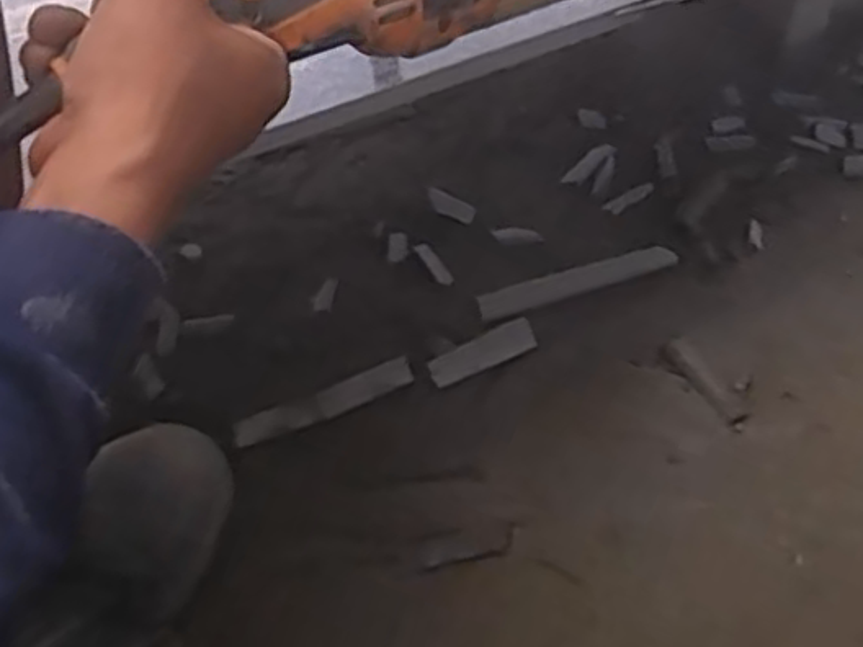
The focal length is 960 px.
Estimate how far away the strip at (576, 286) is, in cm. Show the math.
Edges: (480, 311), (671, 251)
Actual size ~ 14.6 cm
Size in the image = sqrt((671 - 480)**2 + (311 - 251)**2) = 200 px
Depth = focal length * actual size / size in the image = 960 * 14.6 / 200 = 70.1 cm
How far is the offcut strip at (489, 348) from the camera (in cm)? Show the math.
Edges: (431, 380), (532, 329)
Actual size ~ 7.9 cm
Size in the image = sqrt((532 - 431)**2 + (380 - 329)**2) = 113 px
Depth = focal length * actual size / size in the image = 960 * 7.9 / 113 = 67.1 cm
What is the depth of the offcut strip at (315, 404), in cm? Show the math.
Edges: (234, 440), (411, 369)
Actual size ~ 13.1 cm
Size in the image = sqrt((411 - 234)**2 + (440 - 369)**2) = 191 px
Depth = focal length * actual size / size in the image = 960 * 13.1 / 191 = 65.8 cm
